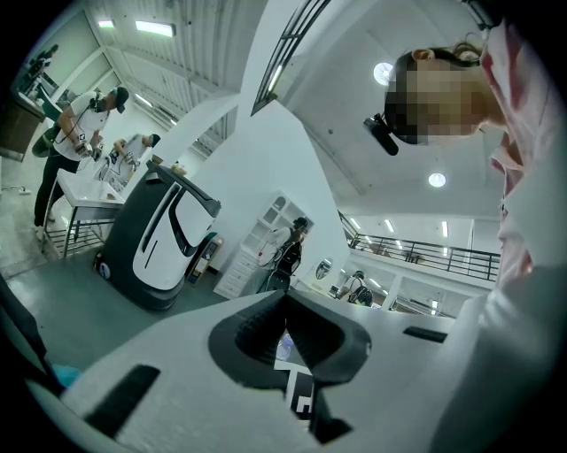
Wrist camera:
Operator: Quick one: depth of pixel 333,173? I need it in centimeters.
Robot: About 657.1 centimeters from the camera.
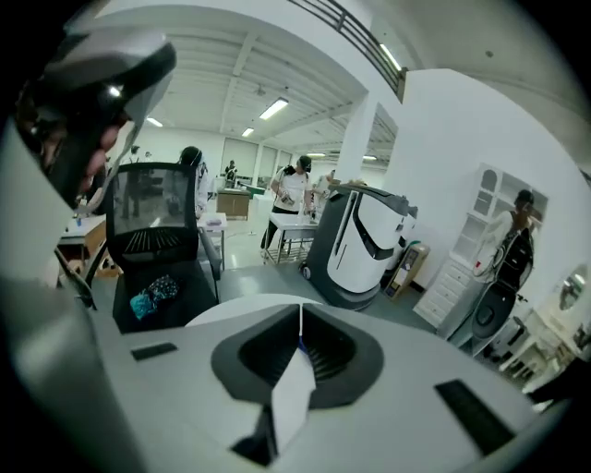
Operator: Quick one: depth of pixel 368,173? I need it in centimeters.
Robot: About 463.6 centimeters from the camera.
